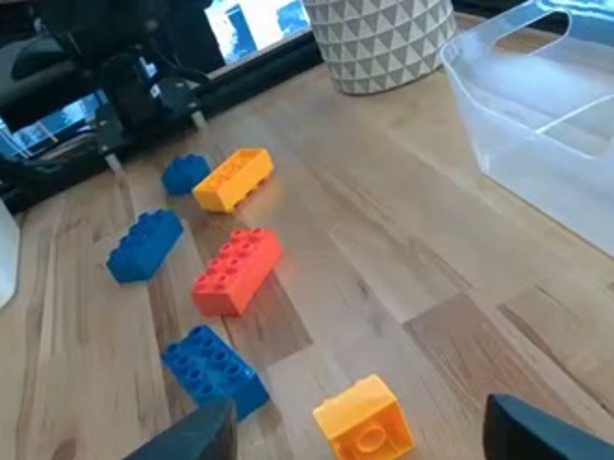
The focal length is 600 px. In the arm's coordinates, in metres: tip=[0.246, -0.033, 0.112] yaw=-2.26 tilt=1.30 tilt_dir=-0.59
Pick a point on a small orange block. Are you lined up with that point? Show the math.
Small orange block: pixel (358, 416)
Going straight down, the gripper lands: below the picture
Offset right in the picture ≈ -0.024 m
Offset up in the picture ≈ 0.093 m
Picture right, in the arm's axes = (cos(yaw), sin(yaw)) = (cos(-2.26), sin(-2.26)) = (-0.636, -0.772)
Picture up, in the arm's axes = (-sin(yaw), cos(yaw)) = (0.772, -0.636)
Move = offset right · picture right + offset up · picture up = -0.024 · (-0.636, -0.772) + 0.093 · (0.772, -0.636) = (0.087, -0.041) m
Target = tip + move = (0.246, -0.033) + (0.087, -0.041) = (0.333, -0.074) m
Length of the move = √(0.087² + (-0.041)²) = 0.096 m
Lined up (within 0.02 m)? 0.096 ≥ 0.02, so no
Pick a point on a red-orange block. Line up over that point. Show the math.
Red-orange block: pixel (227, 286)
Going straight down, the gripper lands: below the picture
Offset right in the picture ≈ -0.101 m
Offset up in the picture ≈ 0.231 m
Picture right, in the arm's axes = (cos(yaw), sin(yaw)) = (cos(-2.26), sin(-2.26)) = (-0.636, -0.772)
Picture up, in the arm's axes = (-sin(yaw), cos(yaw)) = (0.772, -0.636)
Move = offset right · picture right + offset up · picture up = -0.101 · (-0.636, -0.772) + 0.231 · (0.772, -0.636) = (0.243, -0.069) m
Target = tip + move = (0.246, -0.033) + (0.243, -0.069) = (0.489, -0.102) m
Length of the move = √(0.243² + (-0.069)²) = 0.253 m
Lined up already (within 0.02 m)? 0.253 ≥ 0.02, so no
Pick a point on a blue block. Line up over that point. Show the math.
Blue block: pixel (214, 373)
Going straight down, the gripper lands: below the picture
Offset right in the picture ≈ -0.102 m
Offset up in the picture ≈ 0.155 m
Picture right, in the arm's axes = (cos(yaw), sin(yaw)) = (cos(-2.26), sin(-2.26)) = (-0.636, -0.772)
Picture up, in the arm's axes = (-sin(yaw), cos(yaw)) = (0.772, -0.636)
Move = offset right · picture right + offset up · picture up = -0.102 · (-0.636, -0.772) + 0.155 · (0.772, -0.636) = (0.185, -0.020) m
Target = tip + move = (0.246, -0.033) + (0.185, -0.020) = (0.431, -0.053) m
Length of the move = √(0.185² + (-0.020)²) = 0.186 m
Lined up already (within 0.02 m)? 0.186 ≥ 0.02, so no
